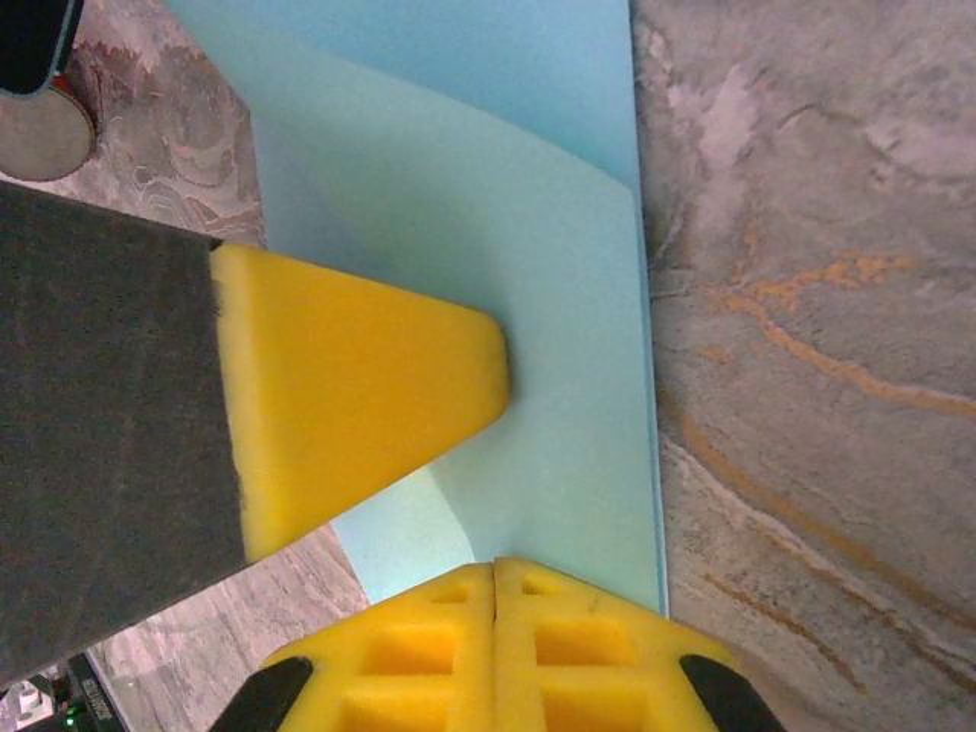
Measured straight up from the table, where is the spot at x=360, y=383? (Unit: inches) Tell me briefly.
Its height is 1.1 inches.
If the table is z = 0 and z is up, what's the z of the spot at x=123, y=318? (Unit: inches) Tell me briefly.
It's 1.9 inches up.
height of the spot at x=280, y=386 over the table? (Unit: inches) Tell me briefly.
It's 1.4 inches up.
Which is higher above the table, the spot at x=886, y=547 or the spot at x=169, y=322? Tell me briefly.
The spot at x=169, y=322 is higher.
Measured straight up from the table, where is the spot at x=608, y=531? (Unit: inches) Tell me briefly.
It's 0.0 inches up.
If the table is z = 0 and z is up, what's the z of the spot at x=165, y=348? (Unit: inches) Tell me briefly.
Its height is 1.8 inches.
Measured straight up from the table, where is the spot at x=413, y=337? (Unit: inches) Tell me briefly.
It's 0.7 inches up.
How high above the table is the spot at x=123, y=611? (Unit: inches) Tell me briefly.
Its height is 2.0 inches.
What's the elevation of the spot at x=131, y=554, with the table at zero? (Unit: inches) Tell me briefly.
It's 2.0 inches up.
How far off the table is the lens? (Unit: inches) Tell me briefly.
The camera is at 2.6 inches.
